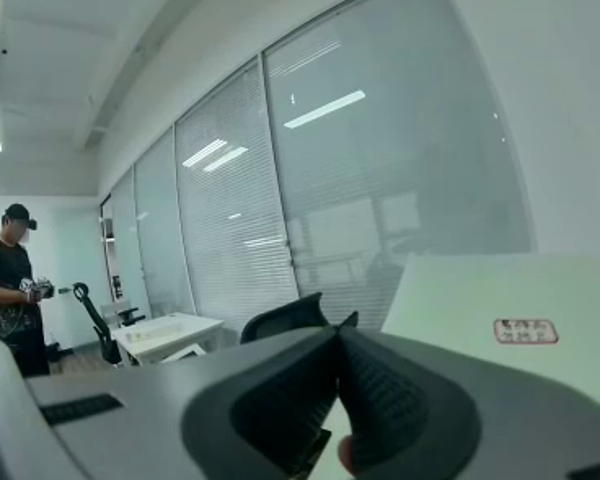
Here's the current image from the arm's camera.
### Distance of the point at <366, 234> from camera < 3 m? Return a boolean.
true

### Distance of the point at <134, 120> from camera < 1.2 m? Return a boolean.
false

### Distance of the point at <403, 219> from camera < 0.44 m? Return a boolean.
false

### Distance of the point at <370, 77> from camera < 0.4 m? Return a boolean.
false

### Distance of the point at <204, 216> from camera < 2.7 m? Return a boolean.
true

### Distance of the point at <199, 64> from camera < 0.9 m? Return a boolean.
false

